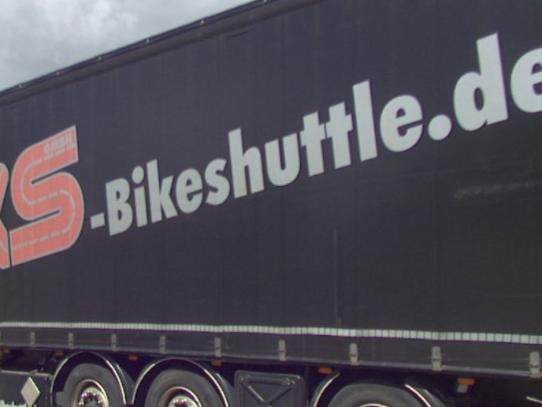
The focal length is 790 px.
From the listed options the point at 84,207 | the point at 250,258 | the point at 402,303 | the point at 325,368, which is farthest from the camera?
the point at 84,207

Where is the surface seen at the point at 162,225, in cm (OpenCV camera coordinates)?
(-101, 19, 729)

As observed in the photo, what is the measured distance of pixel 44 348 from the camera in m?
8.21

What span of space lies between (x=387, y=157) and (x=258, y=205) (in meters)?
1.20

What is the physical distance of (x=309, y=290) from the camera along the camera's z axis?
6.30 meters

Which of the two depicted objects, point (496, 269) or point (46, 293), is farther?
point (46, 293)

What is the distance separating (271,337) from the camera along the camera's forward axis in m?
6.45

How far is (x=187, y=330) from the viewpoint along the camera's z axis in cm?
693

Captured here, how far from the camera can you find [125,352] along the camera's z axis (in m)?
7.57

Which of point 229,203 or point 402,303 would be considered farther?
point 229,203

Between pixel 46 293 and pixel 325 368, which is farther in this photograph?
pixel 46 293

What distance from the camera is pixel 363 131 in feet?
19.9

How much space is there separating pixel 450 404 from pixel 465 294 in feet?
2.54

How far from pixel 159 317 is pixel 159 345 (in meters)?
0.26

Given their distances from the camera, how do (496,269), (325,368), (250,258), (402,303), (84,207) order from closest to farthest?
(496,269) → (402,303) → (325,368) → (250,258) → (84,207)

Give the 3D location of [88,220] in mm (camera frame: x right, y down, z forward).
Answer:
(-1852, 152, 7870)

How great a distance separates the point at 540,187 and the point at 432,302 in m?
1.00

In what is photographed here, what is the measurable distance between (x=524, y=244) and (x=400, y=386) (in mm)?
1337

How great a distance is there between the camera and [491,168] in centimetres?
558

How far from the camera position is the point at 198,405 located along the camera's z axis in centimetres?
687

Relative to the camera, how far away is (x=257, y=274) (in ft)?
21.5

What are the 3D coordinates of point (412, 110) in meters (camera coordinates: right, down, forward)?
(0.97, -0.63, 5.93)

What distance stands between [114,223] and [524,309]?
3923mm
